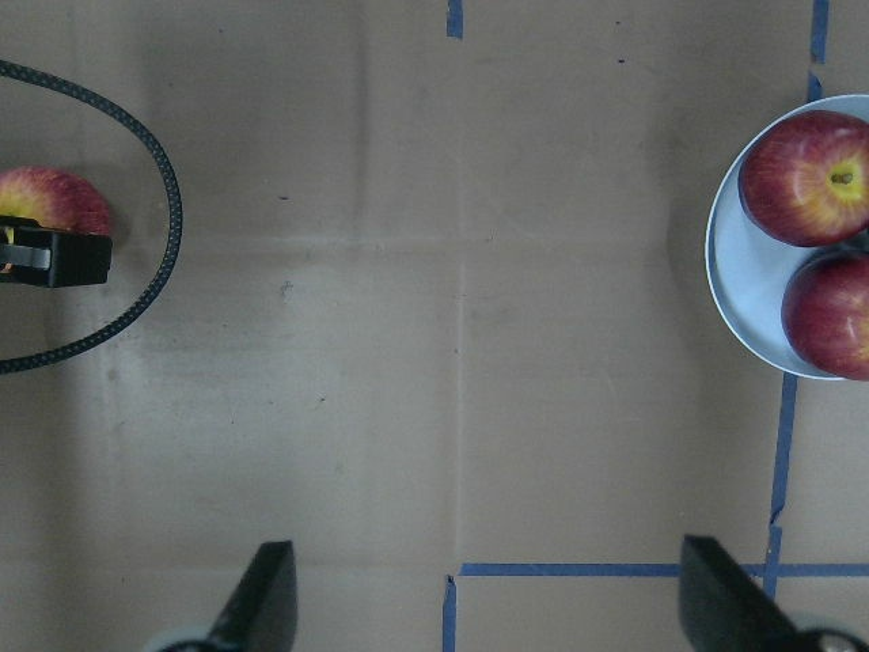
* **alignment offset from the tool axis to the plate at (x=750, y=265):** 19 cm right and 7 cm up.
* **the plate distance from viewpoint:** 42 cm.
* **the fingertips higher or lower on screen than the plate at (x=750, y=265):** Lower.
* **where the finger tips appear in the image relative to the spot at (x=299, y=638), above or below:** Above.
